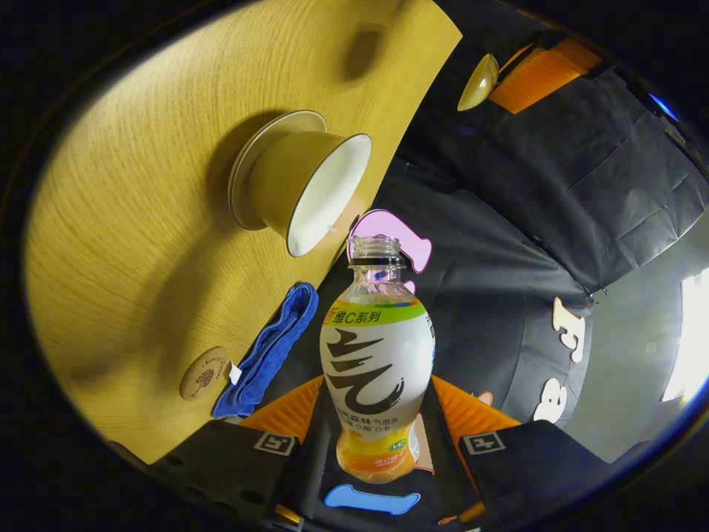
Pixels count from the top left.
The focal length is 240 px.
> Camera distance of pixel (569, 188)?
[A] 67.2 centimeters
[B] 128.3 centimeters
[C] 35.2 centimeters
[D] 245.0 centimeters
A
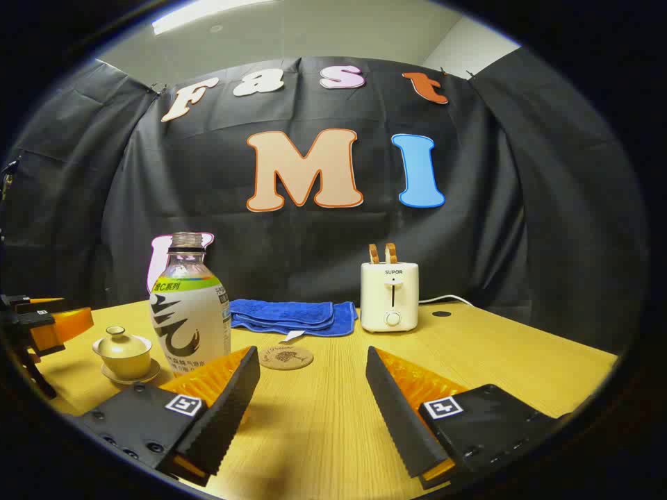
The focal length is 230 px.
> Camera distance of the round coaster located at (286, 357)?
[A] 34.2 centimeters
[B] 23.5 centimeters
A
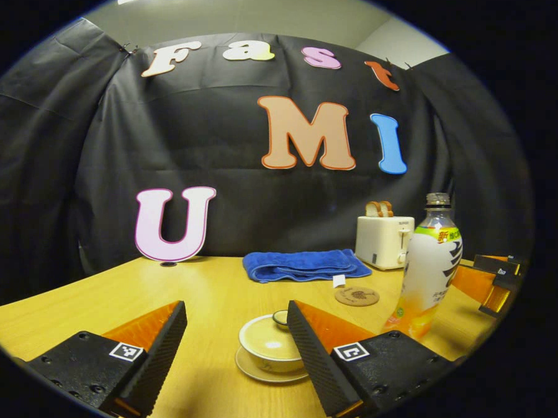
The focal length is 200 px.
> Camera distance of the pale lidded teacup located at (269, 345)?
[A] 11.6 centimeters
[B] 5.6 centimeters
A
